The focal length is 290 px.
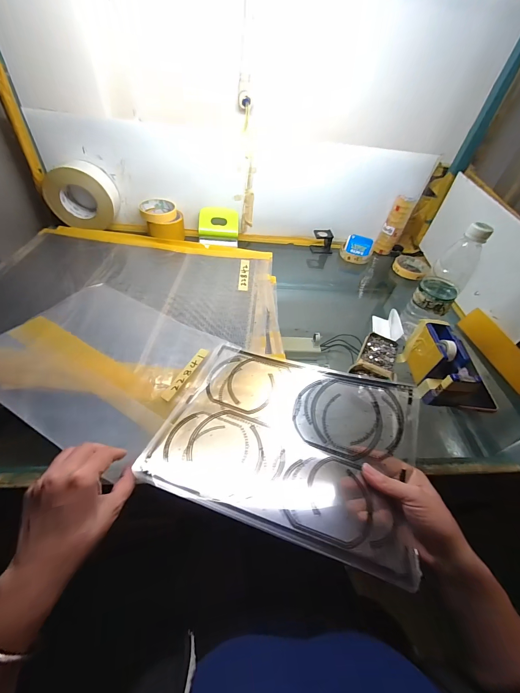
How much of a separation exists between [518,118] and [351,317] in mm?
651

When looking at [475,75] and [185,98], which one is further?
[185,98]

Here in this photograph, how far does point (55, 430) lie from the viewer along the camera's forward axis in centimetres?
38.5

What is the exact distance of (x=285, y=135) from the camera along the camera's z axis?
0.77 m

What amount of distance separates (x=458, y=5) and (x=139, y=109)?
2.366 ft

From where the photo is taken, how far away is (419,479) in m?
0.33

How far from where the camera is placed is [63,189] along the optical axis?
681 mm

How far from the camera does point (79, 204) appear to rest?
0.72m

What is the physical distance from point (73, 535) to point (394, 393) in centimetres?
38.8

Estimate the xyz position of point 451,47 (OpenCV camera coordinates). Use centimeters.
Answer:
(39.1, -61.1, 58.8)

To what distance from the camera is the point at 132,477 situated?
1.061ft

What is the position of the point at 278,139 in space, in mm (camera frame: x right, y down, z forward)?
(50, -560, 781)

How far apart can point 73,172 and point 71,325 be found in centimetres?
37.2

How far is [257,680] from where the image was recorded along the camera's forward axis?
0.683 feet

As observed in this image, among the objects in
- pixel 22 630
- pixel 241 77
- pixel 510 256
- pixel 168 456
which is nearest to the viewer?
pixel 22 630

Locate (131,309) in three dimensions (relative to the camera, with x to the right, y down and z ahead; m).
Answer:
(-0.241, -0.069, 0.542)

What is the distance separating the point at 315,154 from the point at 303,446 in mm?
777

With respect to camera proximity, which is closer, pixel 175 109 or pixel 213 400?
pixel 213 400

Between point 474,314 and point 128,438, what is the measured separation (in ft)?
2.31

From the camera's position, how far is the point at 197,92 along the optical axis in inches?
29.02

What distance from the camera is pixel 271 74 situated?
2.264 ft

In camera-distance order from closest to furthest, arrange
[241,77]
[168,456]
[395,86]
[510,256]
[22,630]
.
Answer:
[22,630] < [168,456] < [510,256] < [395,86] < [241,77]

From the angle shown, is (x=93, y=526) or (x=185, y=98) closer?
(x=93, y=526)
